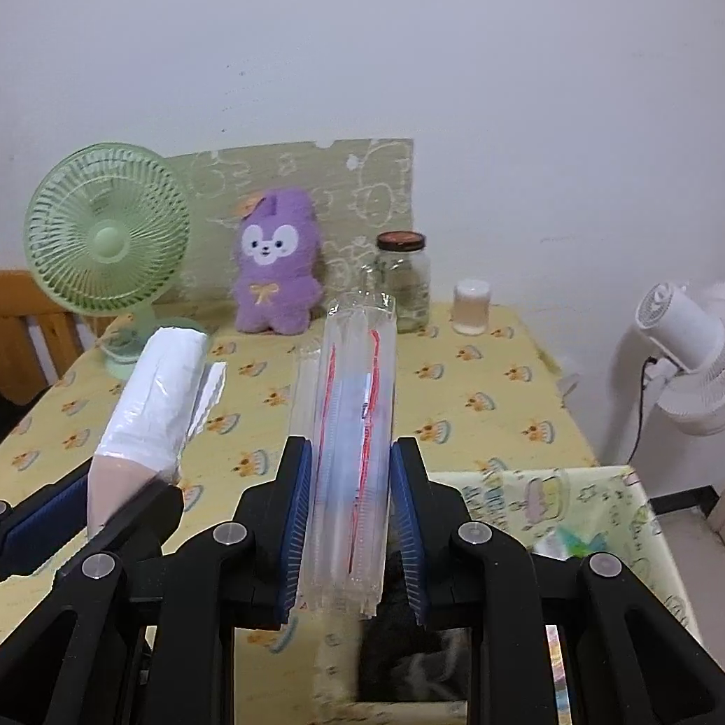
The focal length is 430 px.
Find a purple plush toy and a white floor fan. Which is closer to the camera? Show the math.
Purple plush toy: at (276, 290), depth: about 62.5 cm
White floor fan: at (716, 338), depth: about 52.2 cm
Comparison: 52.2 < 62.5
Closer to the camera: white floor fan
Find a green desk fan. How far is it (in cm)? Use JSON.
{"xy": [109, 215], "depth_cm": 41.6}
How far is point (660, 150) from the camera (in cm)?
56.4
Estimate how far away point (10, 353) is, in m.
0.81
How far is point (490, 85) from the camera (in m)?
0.56
